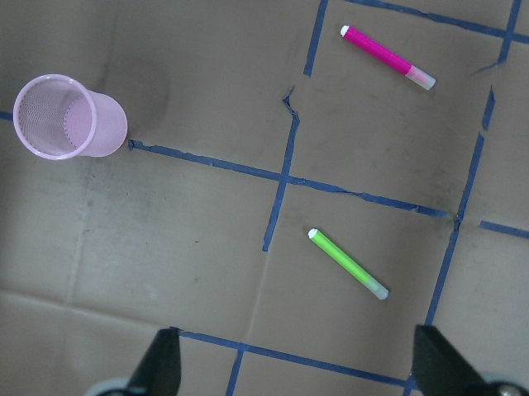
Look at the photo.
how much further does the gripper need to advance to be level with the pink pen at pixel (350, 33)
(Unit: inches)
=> 13
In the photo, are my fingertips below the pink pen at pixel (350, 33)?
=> yes
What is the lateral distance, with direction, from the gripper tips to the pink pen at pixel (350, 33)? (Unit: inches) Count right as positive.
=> 4
